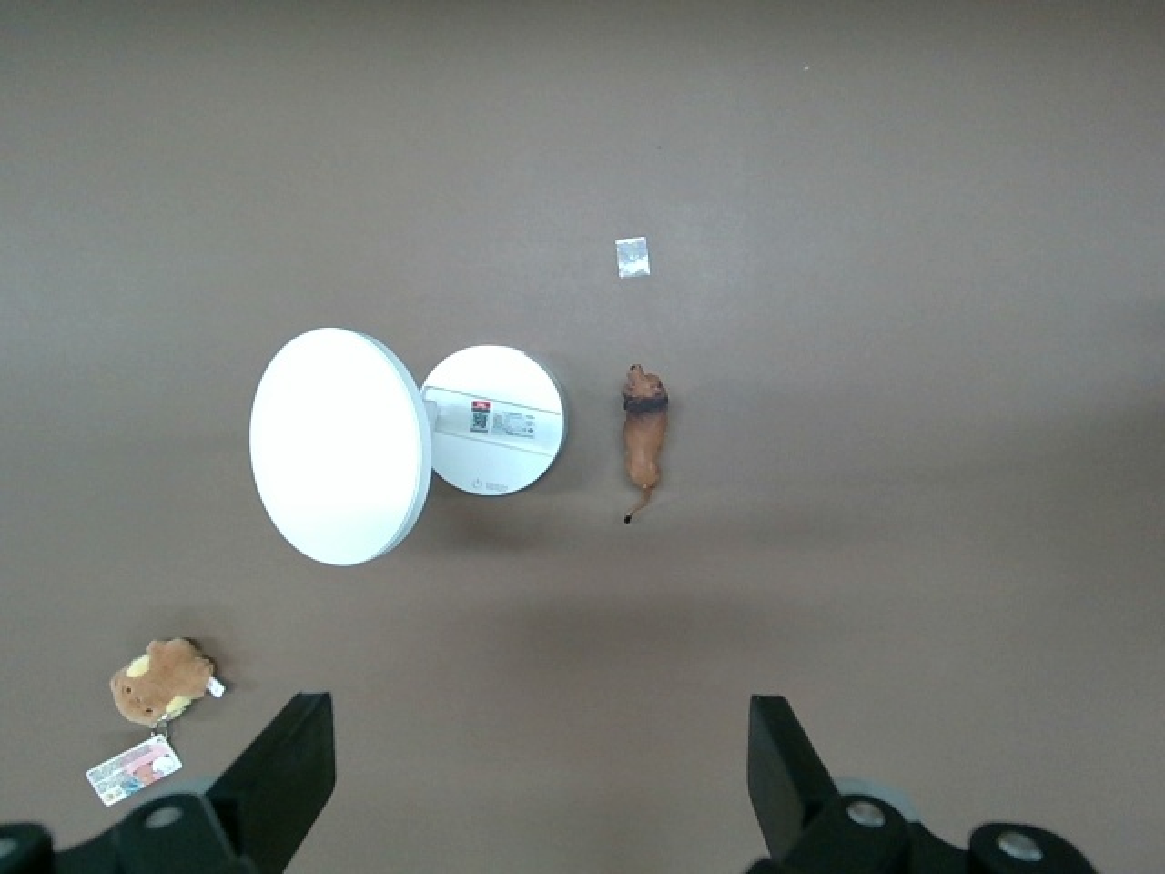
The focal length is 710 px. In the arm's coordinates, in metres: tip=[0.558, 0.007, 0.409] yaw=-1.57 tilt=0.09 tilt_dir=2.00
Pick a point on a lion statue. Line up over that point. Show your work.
Lion statue: pixel (641, 439)
Spot straight below the gripper: (617, 456)
Gap right in the picture ≈ 0.021 m
Gap up in the picture ≈ 0.020 m
Picture right, in the arm's axes = (cos(yaw), sin(yaw)) = (cos(-1.57), sin(-1.57)) = (0.001, -1.000)
Picture up, in the arm's axes = (-sin(yaw), cos(yaw)) = (1.000, 0.001)
Move = gap right × picture right + gap up × picture up = 0.021 × (0.001, -1.000) + 0.020 × (1.000, 0.001) = (0.020, -0.021) m
Goal = tip + move = (0.558, 0.007) + (0.020, -0.021) = (0.578, -0.014) m
Distance to move = √(0.020² + (-0.021)²) = 0.029 m
Lined up already (within 0.02 m)? 0.029 ≥ 0.02, so no
